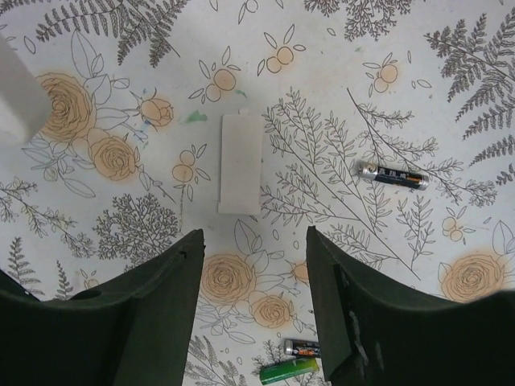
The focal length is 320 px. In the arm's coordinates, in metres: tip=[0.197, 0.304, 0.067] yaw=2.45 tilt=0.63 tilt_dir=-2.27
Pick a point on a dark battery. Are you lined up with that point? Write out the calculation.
Dark battery: at (372, 172)
Going straight down, the gripper lands at: (255, 206)
Error right in the image ≈ 0.069 m
Error up in the image ≈ 0.023 m
Image right, in the arm's axes = (cos(yaw), sin(yaw)) = (cos(2.45), sin(2.45)) = (-0.770, 0.638)
Image up, in the arm's axes = (-sin(yaw), cos(yaw)) = (-0.638, -0.770)
Move = error right · image right + error up · image up = 0.069 · (-0.770, 0.638) + 0.023 · (-0.638, -0.770) = (-0.068, 0.026) m
Target = tip + move = (0.197, 0.304) + (-0.068, 0.026) = (0.129, 0.330) m
Distance to move = √((-0.068)² + 0.026²) = 0.073 m
Lined up (within 0.02 m)? 0.073 ≥ 0.02, so no
